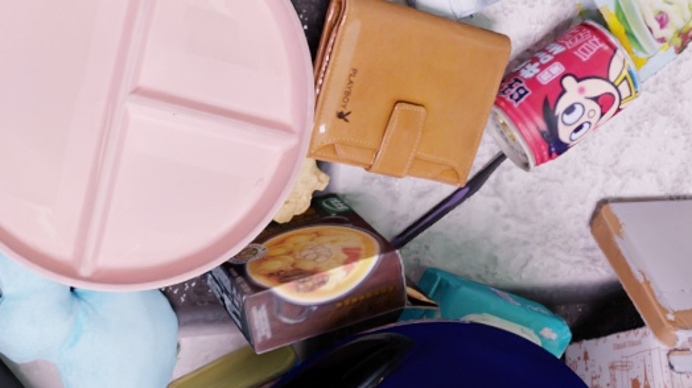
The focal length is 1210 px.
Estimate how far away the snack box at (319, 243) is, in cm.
78.9
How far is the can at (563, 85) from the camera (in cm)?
82.7
